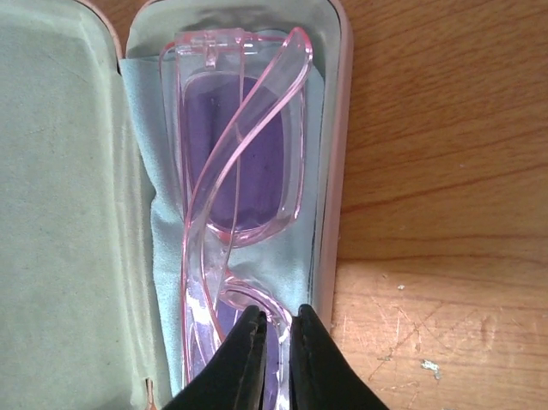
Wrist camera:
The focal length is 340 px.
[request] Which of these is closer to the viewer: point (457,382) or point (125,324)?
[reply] point (457,382)
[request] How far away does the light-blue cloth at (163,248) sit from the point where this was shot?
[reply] 12.3 centimetres
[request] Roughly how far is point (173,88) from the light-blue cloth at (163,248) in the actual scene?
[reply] 5.6 centimetres
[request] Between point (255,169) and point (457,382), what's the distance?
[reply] 9.4 centimetres
